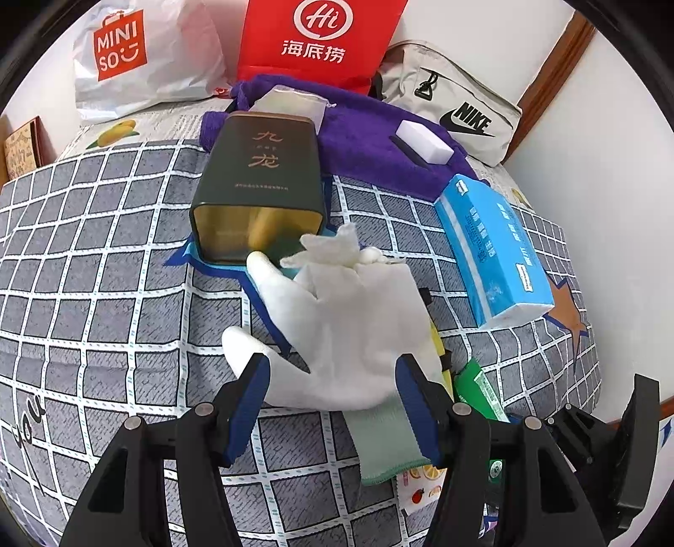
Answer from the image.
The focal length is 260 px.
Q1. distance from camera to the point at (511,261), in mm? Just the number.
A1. 185

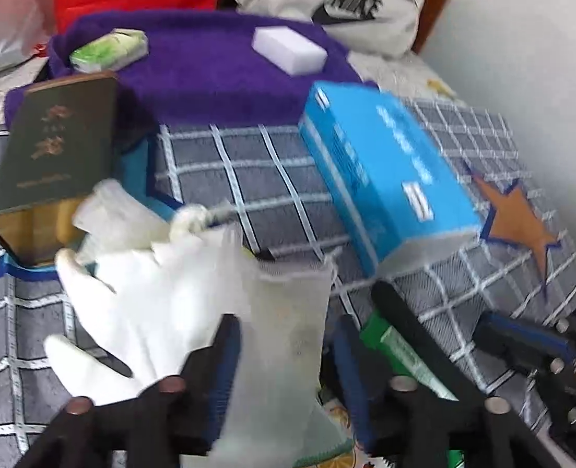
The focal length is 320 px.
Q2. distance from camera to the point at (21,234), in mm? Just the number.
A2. 132

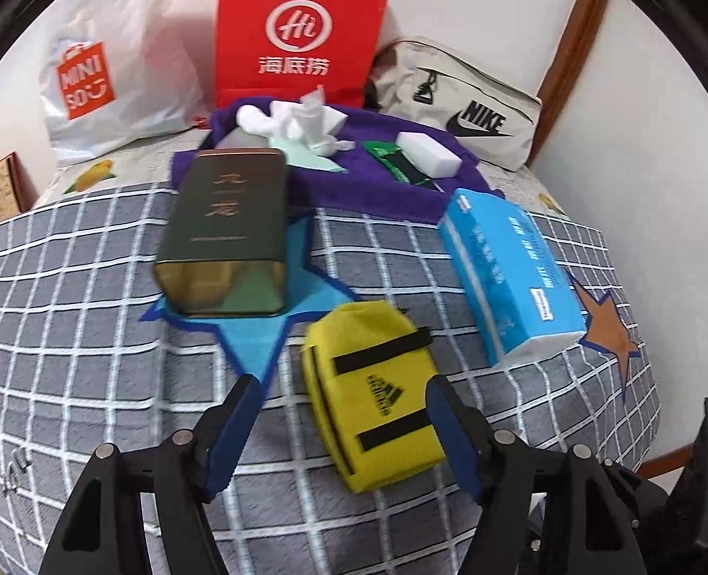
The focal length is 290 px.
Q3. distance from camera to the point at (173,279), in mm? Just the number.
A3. 143

